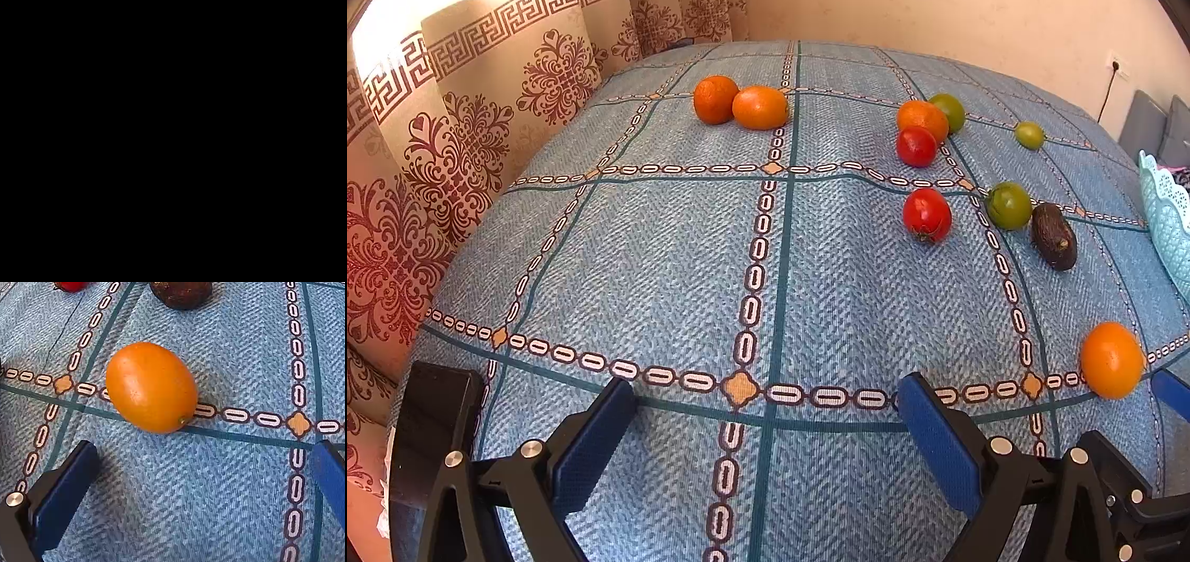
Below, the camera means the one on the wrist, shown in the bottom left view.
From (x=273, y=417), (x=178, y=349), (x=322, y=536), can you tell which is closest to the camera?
(x=322, y=536)

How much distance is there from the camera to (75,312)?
0.545 ft

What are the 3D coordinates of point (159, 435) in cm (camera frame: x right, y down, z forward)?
(-0.6, 0.6, 12.3)

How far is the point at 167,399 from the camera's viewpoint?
10.2cm

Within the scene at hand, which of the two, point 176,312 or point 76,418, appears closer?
point 76,418

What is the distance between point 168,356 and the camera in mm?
109

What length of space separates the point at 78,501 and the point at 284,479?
0.286 ft

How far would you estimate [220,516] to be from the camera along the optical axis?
4.13 inches

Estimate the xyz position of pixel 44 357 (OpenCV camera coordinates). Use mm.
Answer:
(-83, -37, 150)

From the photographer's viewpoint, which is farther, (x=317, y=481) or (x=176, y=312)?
(x=176, y=312)

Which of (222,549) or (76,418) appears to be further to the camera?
(76,418)

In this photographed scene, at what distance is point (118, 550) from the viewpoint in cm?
10.2

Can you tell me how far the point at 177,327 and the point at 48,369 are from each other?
8.4 centimetres

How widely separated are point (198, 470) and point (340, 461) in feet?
0.196

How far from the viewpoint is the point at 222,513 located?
0.105m

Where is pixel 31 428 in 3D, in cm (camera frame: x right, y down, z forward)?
(-7.8, 0.7, 13.1)

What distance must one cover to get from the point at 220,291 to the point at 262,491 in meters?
0.132

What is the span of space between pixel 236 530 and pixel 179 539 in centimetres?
2.4

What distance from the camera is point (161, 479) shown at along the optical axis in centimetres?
11.4

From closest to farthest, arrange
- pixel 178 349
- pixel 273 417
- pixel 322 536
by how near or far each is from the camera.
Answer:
pixel 322 536, pixel 273 417, pixel 178 349

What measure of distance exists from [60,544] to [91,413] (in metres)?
0.068

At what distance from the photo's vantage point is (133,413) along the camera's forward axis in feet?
0.354

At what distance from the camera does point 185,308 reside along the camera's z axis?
0.491ft
